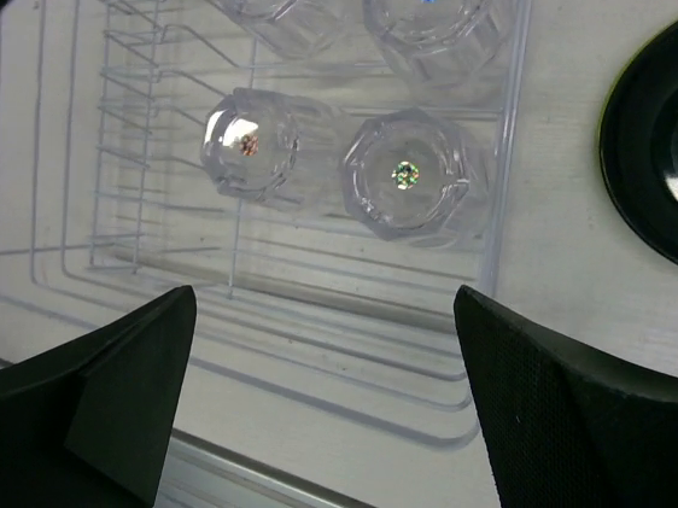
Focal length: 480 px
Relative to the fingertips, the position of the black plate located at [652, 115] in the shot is higher.
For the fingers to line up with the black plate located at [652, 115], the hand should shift 18.3 cm right.
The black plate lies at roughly 26.1 cm from the camera.
